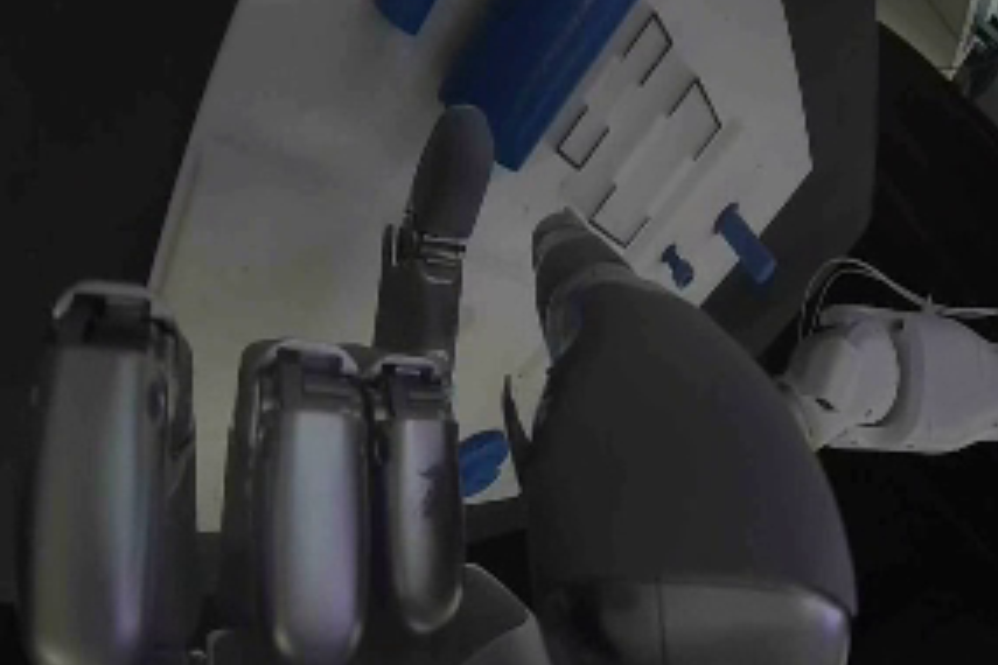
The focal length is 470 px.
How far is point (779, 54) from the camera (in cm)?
20.5
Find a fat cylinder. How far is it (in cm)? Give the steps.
Pixel: (544, 40)
Edges: (489, 2), (587, 69)
Size in pixels = √((587 - 489)² + (69 - 2)²) = 119 px
Physical size ≈ 3.1 cm
Distance = focal length × physical size / size in pixels = 470 × 3.1 / 119 = 12.2 cm
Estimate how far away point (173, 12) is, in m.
0.10
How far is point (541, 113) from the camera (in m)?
0.13
